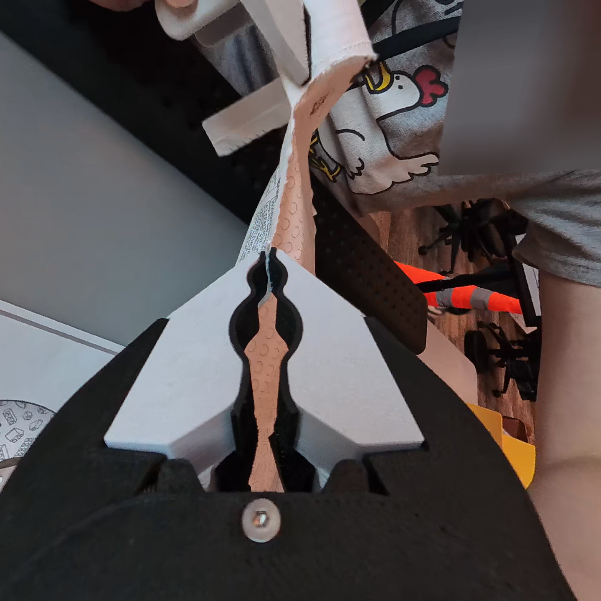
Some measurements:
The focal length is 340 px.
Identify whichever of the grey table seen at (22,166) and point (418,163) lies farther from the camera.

point (418,163)

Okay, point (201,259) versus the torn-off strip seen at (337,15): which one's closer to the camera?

the torn-off strip seen at (337,15)

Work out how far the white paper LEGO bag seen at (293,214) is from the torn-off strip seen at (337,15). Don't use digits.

eight centimetres

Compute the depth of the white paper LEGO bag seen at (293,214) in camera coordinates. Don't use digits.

fifteen centimetres

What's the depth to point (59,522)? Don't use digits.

five centimetres

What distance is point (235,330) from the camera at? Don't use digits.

nine centimetres

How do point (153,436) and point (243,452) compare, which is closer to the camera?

point (153,436)

